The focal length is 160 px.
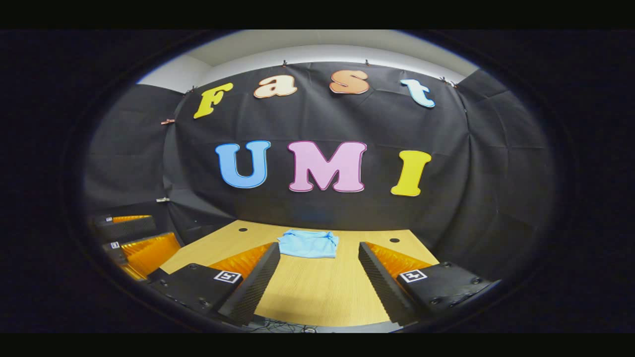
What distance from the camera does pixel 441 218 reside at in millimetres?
801

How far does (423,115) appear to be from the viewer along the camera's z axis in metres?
0.676

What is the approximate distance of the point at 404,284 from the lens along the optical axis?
0.067m

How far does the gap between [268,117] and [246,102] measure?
0.167m

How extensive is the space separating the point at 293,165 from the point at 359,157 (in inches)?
13.51

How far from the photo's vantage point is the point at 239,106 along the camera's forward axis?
67.9cm

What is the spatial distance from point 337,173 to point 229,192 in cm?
60.0

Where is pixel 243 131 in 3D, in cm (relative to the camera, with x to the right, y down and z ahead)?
(-38.8, -30.0, 71.8)

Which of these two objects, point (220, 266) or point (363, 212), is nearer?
point (220, 266)

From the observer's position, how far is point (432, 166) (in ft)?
2.415

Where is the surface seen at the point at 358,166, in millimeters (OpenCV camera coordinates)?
(203, -92, 767)

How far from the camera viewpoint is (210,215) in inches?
32.07

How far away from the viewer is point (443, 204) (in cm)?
78.0

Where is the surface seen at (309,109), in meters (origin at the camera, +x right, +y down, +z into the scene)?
(-0.043, -0.428, 0.736)

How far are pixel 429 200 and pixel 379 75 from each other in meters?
0.882

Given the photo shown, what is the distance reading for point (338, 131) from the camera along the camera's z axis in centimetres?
74.4

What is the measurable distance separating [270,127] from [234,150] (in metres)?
0.233

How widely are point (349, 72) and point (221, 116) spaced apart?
2.474ft

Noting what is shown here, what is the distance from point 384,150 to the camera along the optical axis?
0.740 m

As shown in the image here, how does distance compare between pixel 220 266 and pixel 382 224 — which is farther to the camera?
pixel 382 224

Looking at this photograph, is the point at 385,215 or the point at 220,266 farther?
the point at 385,215
